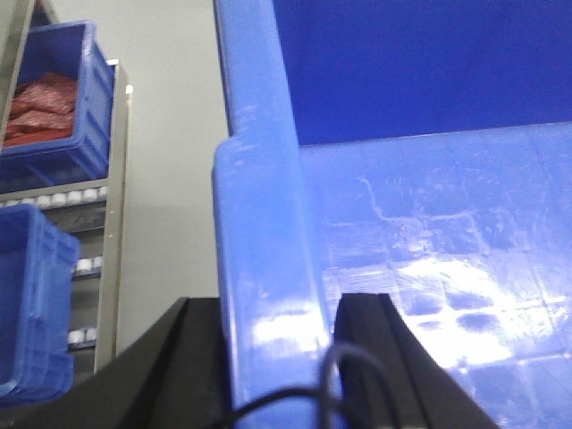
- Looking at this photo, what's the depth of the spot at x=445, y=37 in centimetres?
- Roughly 25.7 cm
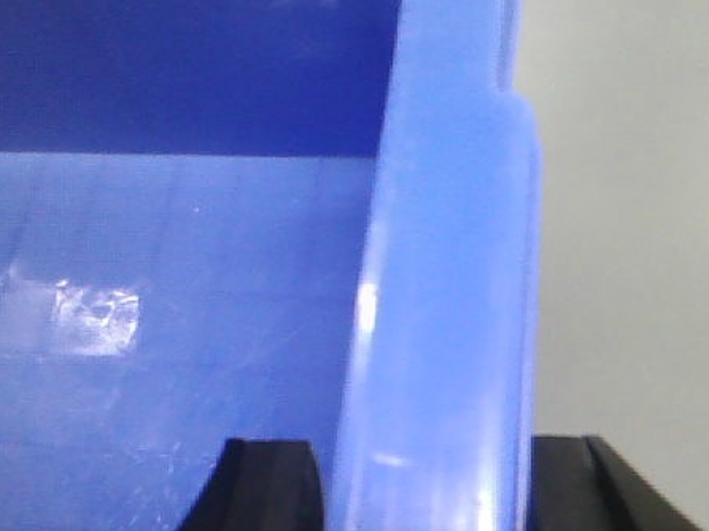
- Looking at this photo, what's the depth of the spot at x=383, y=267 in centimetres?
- Roughly 9.4 cm
